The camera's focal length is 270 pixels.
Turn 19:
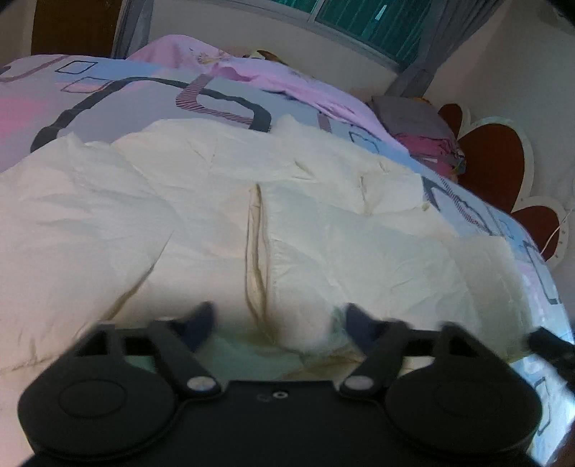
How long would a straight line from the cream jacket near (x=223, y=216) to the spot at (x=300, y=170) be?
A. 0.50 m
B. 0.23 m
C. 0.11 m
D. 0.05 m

C

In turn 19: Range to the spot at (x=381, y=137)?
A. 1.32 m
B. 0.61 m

B

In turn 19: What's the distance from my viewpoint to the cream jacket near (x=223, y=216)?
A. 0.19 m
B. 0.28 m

A

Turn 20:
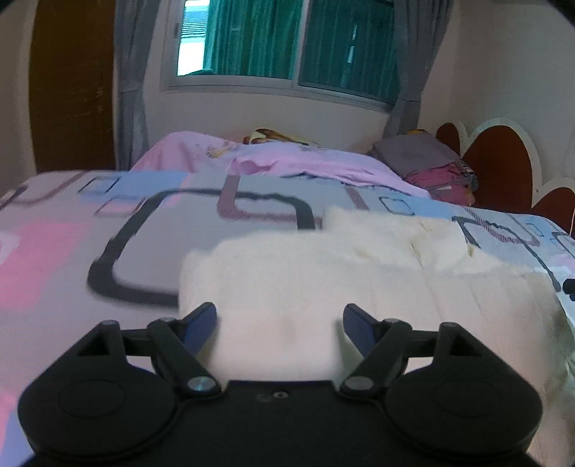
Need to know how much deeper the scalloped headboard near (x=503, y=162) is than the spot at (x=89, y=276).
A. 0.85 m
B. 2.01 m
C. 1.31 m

A

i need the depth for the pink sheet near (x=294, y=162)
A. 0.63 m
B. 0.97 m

A

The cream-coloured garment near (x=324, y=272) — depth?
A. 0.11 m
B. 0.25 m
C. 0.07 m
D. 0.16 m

B

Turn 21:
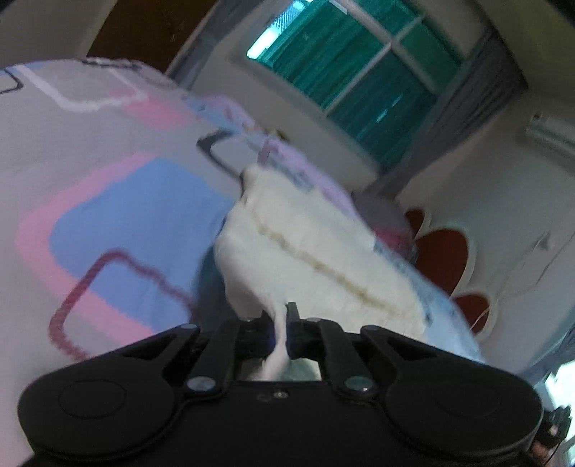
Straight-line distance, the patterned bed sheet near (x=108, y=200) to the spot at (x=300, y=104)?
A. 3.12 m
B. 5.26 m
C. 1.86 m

C

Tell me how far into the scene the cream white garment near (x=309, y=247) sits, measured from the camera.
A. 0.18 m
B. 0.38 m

B

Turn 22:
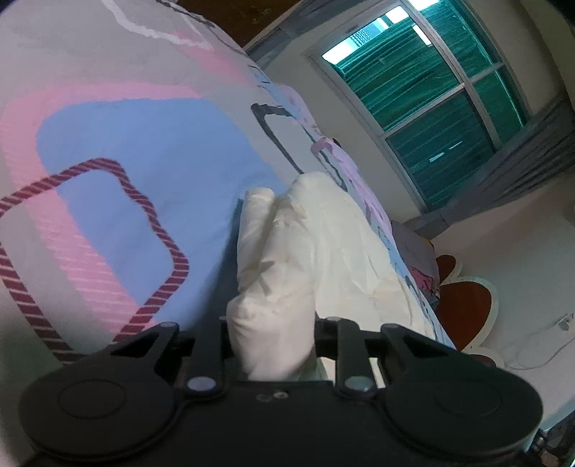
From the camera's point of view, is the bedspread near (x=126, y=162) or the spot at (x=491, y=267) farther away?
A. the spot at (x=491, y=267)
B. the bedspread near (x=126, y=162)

A

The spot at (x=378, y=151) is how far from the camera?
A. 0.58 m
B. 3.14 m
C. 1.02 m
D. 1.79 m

D

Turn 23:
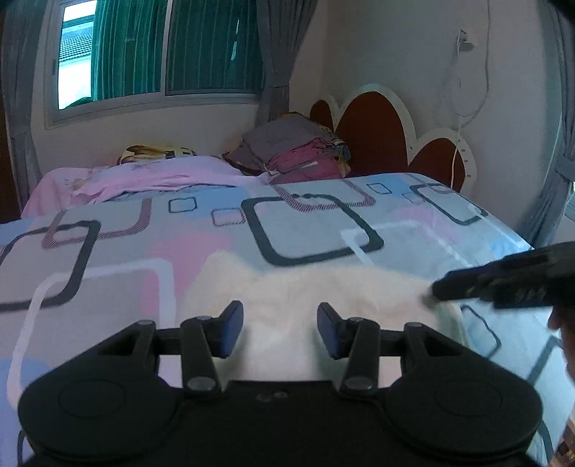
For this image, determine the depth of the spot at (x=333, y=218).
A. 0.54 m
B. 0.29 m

A

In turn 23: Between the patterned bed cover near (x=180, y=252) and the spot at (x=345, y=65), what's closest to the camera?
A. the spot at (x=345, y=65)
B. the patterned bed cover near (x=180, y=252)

B

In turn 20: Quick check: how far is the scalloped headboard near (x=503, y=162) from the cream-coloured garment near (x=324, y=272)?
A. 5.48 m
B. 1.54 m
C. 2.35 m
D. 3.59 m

B

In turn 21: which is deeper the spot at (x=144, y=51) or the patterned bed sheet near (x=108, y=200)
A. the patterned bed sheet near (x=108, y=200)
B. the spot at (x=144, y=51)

B

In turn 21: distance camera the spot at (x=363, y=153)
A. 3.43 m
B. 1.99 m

B

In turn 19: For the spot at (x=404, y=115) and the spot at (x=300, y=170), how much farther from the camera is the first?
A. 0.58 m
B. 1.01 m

B

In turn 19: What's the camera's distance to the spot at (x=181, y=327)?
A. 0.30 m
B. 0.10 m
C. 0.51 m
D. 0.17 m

B

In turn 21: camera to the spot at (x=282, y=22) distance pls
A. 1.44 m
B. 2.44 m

A

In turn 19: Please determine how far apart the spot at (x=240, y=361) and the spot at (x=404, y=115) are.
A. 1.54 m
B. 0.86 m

A

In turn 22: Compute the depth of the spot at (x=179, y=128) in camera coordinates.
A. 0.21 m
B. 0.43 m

A

